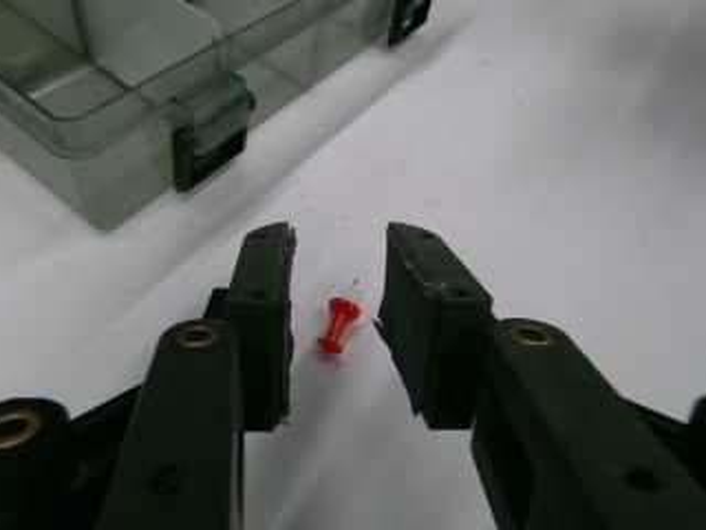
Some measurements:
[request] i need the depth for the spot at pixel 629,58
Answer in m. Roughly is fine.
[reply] 0.25 m
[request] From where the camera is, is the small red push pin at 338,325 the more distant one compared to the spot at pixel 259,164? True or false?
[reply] false
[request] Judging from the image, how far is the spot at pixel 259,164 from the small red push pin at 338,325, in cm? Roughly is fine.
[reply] 6 cm
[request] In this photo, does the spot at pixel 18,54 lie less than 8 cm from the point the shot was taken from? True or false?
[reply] false
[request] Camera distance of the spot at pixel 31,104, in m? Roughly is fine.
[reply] 0.10 m
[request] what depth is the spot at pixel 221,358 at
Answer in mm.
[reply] 63 mm
